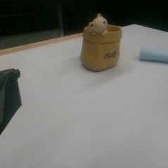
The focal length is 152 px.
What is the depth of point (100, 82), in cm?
27.5
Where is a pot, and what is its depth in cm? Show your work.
Location: (101, 48)
Opposite edges: (98, 70), (103, 17)
Size in pixels = √((103 - 98)² + (70 - 17)²) = 53 px
True size ≈ 9.7 cm
Depth = focal length · true size / size in pixels = 152 · 9.7 / 53 = 27.8 cm
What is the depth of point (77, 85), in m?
0.27
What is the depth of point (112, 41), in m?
0.28
